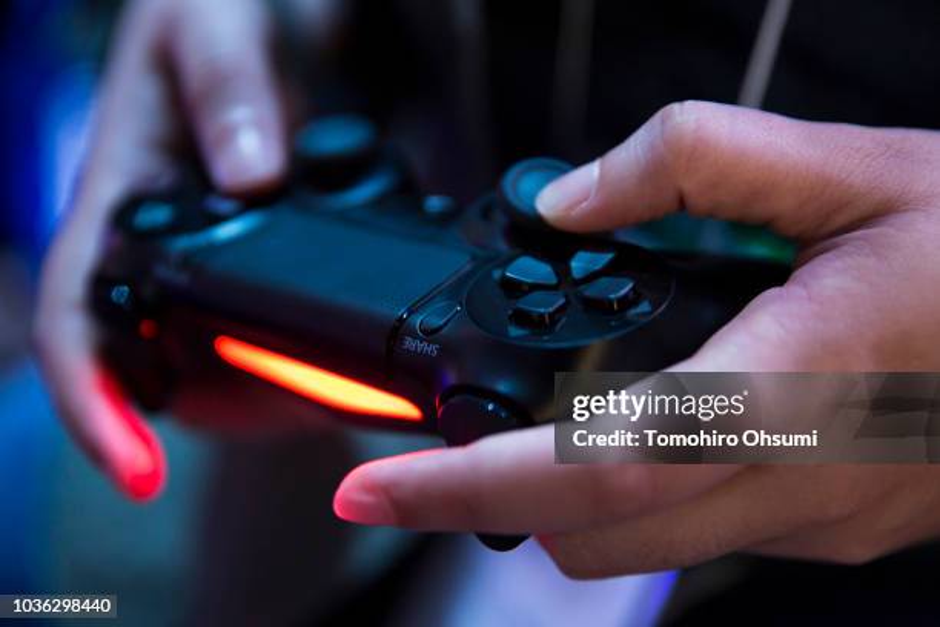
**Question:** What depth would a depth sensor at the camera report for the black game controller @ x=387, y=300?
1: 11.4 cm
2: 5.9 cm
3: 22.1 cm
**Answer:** 3: 22.1 cm

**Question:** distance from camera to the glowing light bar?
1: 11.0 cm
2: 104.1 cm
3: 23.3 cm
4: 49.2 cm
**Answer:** 3: 23.3 cm

